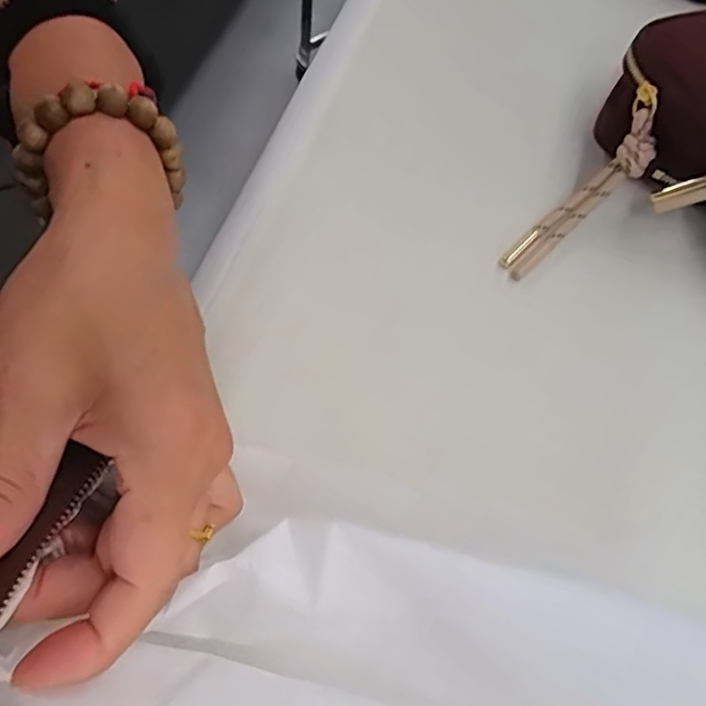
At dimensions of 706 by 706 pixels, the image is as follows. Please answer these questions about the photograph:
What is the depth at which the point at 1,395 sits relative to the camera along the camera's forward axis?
0.154m

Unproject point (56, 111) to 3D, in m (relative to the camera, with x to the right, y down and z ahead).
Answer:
(-0.095, -0.077, 0.196)

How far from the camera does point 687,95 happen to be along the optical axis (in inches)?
10.65

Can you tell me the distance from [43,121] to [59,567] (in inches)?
5.45

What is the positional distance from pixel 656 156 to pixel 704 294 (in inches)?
2.72

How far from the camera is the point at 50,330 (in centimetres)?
16.1

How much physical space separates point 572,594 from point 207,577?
102 mm

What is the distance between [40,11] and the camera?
0.225 meters

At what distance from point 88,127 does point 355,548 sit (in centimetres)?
15.5

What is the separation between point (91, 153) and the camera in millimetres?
188

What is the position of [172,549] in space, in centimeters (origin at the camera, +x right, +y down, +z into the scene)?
(-4.7, 5.1, 15.5)

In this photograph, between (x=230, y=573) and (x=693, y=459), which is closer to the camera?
(x=230, y=573)

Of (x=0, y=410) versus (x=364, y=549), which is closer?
(x=0, y=410)

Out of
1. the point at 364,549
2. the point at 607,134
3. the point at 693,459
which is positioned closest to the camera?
the point at 364,549

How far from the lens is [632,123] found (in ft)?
0.961

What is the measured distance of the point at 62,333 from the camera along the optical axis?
161 mm

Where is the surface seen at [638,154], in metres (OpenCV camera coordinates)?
(0.132, -0.092, 0.285)

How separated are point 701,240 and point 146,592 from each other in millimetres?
280

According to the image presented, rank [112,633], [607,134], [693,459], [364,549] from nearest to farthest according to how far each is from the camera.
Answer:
1. [112,633]
2. [364,549]
3. [693,459]
4. [607,134]

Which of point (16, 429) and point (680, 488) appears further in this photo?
point (680, 488)

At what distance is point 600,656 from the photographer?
15.1 cm

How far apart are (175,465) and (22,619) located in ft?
0.210

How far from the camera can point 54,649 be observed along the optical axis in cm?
15.0
